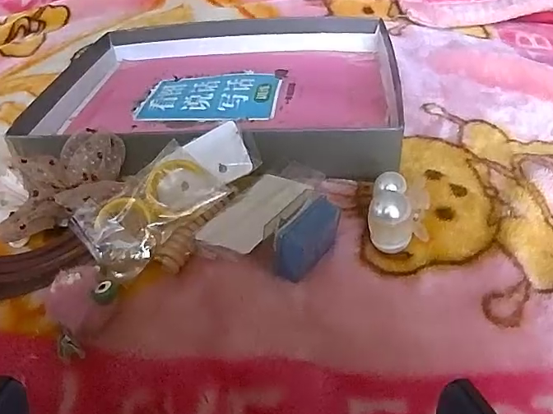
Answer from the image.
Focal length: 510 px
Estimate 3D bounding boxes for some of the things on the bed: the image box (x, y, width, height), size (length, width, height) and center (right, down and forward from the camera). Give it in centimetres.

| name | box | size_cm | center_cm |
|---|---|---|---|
| blue box | [273, 196, 68, 87] | [4.6, 1.7, 2.4] | [1.7, 1.8, 27.4] |

